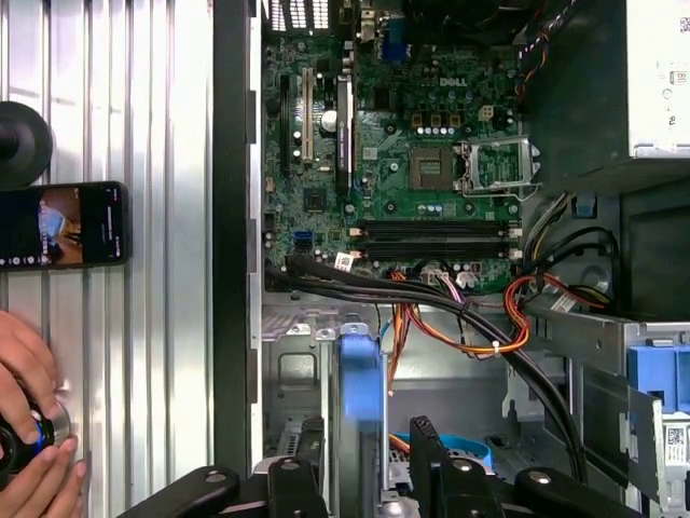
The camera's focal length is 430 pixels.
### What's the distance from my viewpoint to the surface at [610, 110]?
11.3 in

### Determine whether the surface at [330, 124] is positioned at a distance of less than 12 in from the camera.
nope

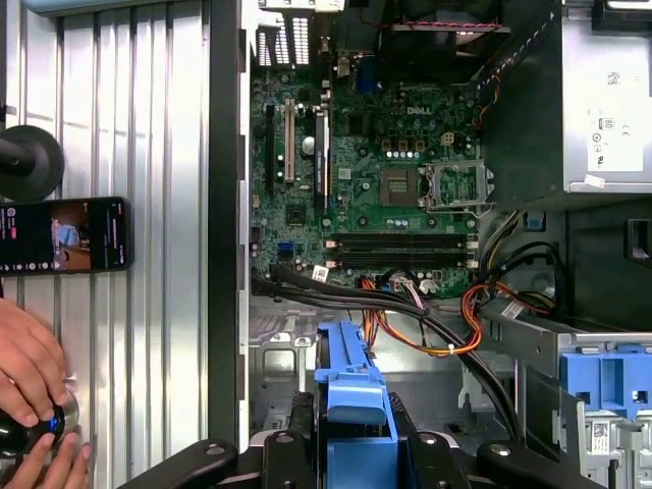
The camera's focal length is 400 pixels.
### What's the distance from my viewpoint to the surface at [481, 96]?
17.2 in

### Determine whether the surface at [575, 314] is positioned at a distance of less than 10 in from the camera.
nope

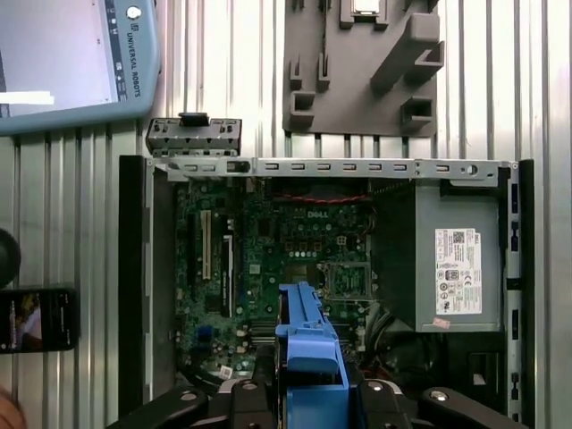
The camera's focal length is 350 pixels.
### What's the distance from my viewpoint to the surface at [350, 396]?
4.6 in

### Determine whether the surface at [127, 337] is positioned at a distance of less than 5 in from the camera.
nope

